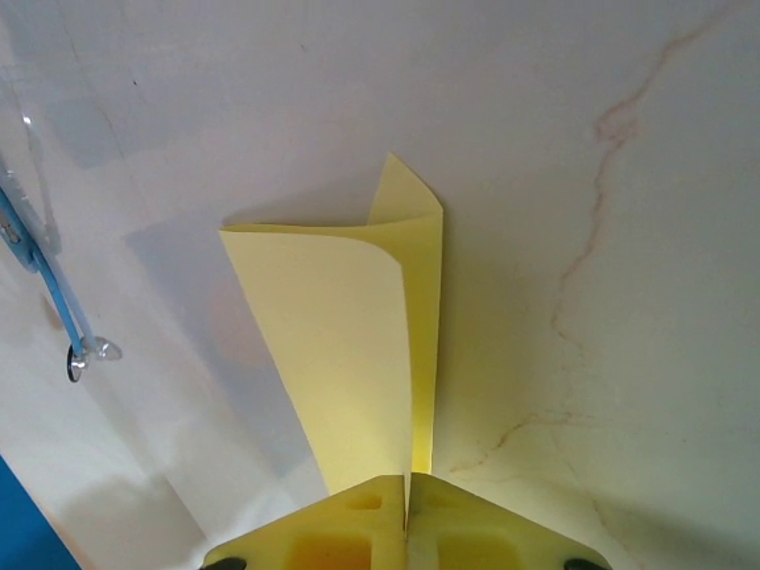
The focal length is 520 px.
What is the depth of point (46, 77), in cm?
18.7
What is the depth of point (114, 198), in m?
0.202
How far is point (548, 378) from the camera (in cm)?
8.0
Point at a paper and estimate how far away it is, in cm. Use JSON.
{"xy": [343, 297], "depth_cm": 10.9}
